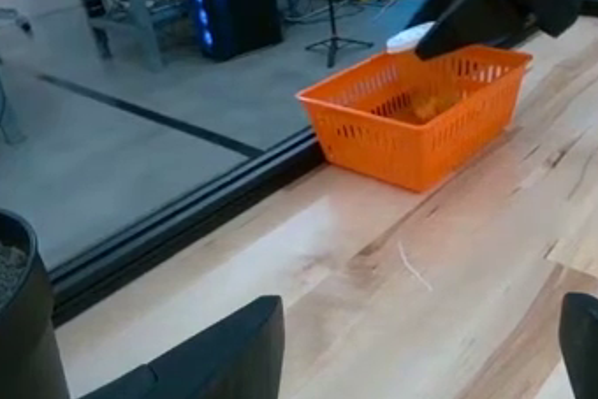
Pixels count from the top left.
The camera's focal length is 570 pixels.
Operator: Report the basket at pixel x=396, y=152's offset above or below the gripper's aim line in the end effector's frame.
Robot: Shift 2.9 cm down.
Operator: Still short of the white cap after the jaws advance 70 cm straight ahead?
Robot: Nope
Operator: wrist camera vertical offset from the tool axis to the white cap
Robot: 3.8 cm up.
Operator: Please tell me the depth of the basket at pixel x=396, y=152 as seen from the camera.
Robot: That's 37.6 cm.
